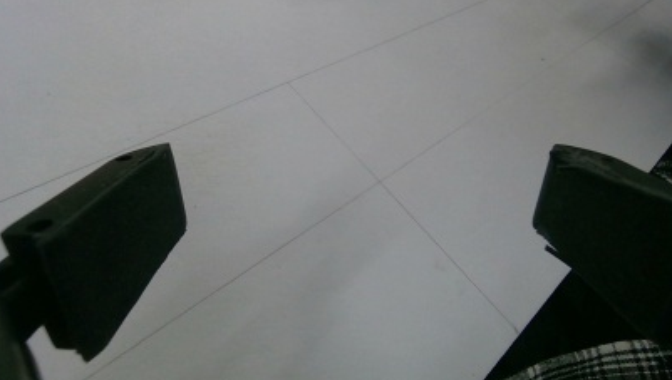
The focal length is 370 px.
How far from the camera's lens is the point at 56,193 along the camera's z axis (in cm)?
17.4

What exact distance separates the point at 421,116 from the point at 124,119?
0.18 m

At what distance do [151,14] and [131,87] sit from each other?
0.235 feet

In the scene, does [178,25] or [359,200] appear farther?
[178,25]

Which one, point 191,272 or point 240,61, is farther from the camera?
point 240,61

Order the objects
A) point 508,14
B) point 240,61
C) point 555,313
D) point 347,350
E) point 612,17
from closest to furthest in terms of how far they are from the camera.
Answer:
point 347,350 < point 555,313 < point 240,61 < point 508,14 < point 612,17

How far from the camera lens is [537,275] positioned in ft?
0.68

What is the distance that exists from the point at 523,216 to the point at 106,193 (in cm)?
22.5

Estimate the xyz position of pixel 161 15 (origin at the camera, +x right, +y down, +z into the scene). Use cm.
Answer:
(-12.2, -12.2, 25.2)

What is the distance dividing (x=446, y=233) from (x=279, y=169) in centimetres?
10.2

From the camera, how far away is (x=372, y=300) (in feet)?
0.59

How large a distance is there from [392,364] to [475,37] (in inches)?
10.81

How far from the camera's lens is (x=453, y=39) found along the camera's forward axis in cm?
30.6

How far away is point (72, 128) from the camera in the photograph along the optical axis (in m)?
0.19

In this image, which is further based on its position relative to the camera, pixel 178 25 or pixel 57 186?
pixel 178 25

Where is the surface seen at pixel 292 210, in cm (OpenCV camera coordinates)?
(-2.4, 1.1, 19.6)

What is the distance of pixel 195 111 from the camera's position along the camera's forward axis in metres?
0.22

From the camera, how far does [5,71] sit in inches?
8.02

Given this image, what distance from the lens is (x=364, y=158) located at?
223mm

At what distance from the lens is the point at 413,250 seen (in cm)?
19.8

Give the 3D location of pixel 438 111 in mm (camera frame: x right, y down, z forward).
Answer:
(72, -56, 257)

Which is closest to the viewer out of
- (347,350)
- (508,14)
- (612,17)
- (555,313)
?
(347,350)

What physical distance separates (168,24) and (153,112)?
8.1 cm
